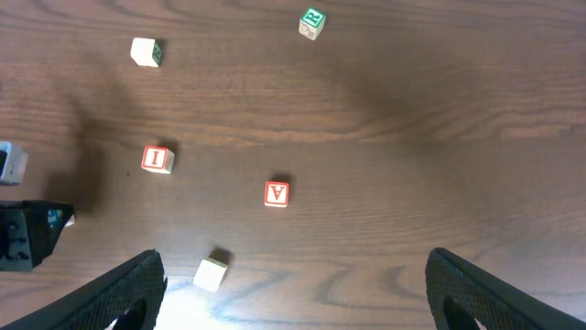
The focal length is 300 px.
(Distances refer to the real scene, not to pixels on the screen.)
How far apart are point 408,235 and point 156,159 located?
1.195 ft

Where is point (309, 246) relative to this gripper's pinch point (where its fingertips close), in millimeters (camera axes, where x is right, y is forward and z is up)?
(28, 318, -79)

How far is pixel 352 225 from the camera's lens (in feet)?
1.379

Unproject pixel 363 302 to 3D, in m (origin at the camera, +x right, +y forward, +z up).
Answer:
(0.099, 0.401, -0.187)

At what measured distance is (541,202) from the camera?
44.0 cm

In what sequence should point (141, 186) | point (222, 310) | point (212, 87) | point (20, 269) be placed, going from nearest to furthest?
1. point (20, 269)
2. point (222, 310)
3. point (141, 186)
4. point (212, 87)

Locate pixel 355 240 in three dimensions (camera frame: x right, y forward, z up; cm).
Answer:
(9.2, 41.7, -10.8)

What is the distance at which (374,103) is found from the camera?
459mm

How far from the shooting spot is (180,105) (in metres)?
0.444

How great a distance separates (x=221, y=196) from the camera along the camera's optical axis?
0.420 meters

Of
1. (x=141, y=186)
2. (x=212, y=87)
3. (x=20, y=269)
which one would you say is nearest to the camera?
(x=20, y=269)

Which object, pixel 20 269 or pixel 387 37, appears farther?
pixel 387 37

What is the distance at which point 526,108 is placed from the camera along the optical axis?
0.470 meters

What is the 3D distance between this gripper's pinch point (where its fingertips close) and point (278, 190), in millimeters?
301

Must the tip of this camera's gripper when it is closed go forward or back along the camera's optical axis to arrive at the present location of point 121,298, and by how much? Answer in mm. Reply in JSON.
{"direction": "back", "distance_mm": 20}

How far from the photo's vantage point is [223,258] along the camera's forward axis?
404 mm

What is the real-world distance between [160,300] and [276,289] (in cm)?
32.7

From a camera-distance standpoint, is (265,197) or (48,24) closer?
(265,197)

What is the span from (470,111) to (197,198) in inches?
17.18

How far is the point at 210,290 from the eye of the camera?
369 mm

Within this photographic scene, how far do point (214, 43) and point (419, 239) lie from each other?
427 millimetres

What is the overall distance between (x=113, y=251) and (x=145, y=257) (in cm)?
37.8

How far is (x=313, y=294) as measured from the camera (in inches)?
15.74

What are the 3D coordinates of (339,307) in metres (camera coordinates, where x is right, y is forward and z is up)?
(0.066, 0.398, -0.193)

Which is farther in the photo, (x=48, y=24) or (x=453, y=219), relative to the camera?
(x=48, y=24)

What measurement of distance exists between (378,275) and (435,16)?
429 millimetres

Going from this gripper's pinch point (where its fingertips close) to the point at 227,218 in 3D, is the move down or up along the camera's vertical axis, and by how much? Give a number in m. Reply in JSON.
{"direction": "down", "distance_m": 0.042}
